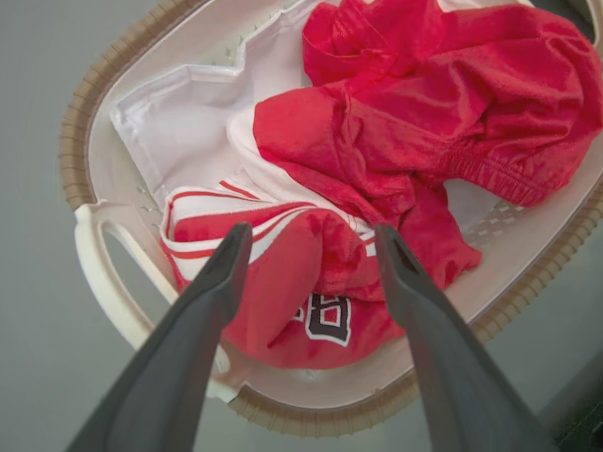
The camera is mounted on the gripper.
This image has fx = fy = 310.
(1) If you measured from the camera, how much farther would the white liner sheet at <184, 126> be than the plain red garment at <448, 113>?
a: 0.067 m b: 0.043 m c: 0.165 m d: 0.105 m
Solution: b
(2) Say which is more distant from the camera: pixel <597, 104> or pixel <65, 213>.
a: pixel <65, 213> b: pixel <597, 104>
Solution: a
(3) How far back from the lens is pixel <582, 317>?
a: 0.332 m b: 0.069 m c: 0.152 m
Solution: a
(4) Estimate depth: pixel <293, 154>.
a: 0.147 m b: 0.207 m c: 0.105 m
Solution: b
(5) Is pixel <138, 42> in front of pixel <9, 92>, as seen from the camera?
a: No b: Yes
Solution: b
